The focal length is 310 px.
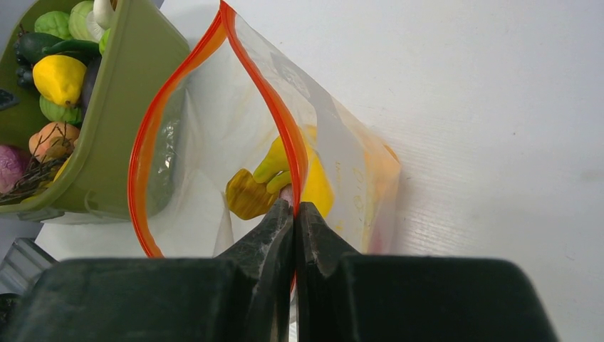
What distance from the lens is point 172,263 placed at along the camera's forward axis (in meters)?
0.034

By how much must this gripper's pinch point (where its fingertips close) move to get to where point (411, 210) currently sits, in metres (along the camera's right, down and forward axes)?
(0.125, 0.027, 0.186)

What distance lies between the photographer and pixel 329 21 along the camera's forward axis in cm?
47.2

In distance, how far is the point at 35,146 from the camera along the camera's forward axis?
454 mm

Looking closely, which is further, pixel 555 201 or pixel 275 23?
pixel 275 23

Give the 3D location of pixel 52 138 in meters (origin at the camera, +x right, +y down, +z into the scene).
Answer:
(-0.371, -0.047, 0.456)

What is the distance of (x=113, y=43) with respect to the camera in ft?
1.252

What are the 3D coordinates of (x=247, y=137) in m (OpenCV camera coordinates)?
(-0.078, -0.049, 0.464)

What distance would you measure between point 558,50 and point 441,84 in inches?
4.72

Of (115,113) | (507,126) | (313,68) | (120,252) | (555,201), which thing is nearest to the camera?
(555,201)

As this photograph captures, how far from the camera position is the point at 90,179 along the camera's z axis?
1.182 feet

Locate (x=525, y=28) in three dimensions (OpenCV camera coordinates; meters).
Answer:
(0.261, -0.162, 0.350)

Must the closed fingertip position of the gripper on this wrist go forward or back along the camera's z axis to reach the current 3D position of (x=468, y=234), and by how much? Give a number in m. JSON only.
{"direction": "forward", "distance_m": 0.158}

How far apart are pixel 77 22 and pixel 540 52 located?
0.640 meters

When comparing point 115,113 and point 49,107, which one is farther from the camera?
point 49,107

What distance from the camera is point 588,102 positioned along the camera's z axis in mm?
303

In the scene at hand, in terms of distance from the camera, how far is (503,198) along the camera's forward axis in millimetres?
305

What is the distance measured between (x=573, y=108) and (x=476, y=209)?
0.459 ft

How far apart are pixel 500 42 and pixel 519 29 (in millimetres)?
25

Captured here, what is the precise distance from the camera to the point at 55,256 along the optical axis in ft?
1.792

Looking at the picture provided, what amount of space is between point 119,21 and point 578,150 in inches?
21.27

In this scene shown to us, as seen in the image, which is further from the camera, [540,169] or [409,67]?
[409,67]

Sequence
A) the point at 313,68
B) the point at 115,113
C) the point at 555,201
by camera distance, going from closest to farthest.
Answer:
the point at 555,201 → the point at 115,113 → the point at 313,68

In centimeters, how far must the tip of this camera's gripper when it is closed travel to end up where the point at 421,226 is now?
22.5

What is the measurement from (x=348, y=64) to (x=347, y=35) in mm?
52

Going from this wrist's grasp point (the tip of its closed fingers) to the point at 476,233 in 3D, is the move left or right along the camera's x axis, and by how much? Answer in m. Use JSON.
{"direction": "right", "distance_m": 0.179}

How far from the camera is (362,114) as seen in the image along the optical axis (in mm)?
398
